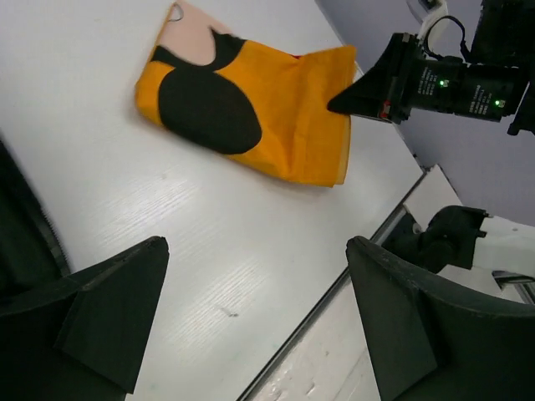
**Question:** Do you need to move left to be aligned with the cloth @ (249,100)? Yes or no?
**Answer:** Yes

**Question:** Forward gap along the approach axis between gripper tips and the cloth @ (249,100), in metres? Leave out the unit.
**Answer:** 0.335

